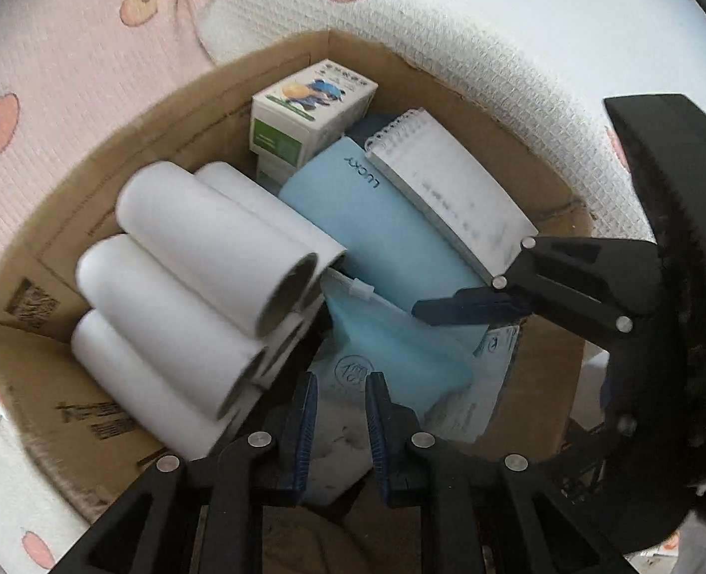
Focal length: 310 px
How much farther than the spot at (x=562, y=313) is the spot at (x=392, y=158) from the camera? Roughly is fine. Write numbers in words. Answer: sixty-one millimetres
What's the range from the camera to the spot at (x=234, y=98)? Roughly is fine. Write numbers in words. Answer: one hundred forty-five millimetres
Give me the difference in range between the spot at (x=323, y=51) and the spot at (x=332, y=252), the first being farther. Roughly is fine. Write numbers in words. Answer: twenty-six millimetres
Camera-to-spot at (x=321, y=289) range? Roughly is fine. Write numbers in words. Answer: one hundred sixty-six millimetres
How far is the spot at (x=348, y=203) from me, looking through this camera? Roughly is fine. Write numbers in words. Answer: one hundred sixty-five millimetres
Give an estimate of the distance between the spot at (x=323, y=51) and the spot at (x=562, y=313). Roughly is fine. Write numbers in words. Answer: two hundred twenty-eight millimetres
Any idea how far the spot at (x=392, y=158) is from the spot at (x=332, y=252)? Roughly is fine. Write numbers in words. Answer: sixty-nine millimetres
